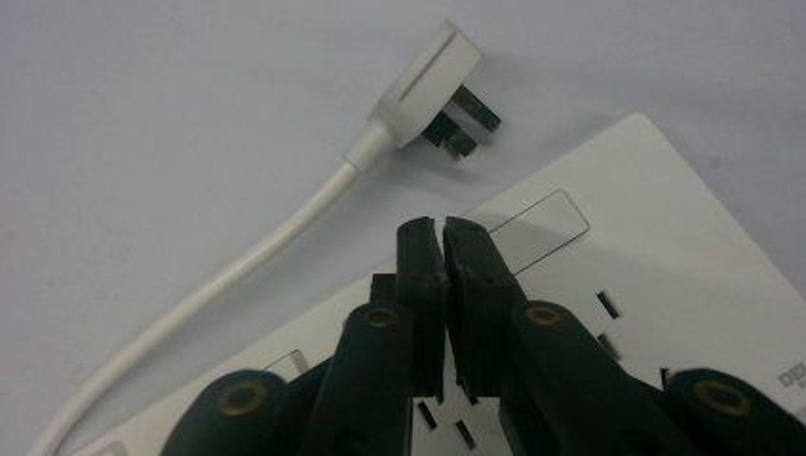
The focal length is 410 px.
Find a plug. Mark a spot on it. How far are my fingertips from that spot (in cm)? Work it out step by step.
Where the fingertips would meet: at (435, 251), depth ≈ 11.2 cm
Plug: at (407, 116), depth ≈ 12.0 cm
Ahead = object depth − fingertip depth = 12.0 − 11.2 = 0.8 cm
Right of the fingertips ≈ -0.7 cm
Down from the fingertips ≈ -3.9 cm
Total distance = √(ahead² + right² + down²) = √(0.8² + (-0.7)² + (-3.9)²) = 4.0 cm
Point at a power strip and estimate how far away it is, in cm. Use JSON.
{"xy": [626, 246], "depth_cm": 11.0}
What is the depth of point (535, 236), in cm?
11.4
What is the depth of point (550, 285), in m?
0.11
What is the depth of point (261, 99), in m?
0.17
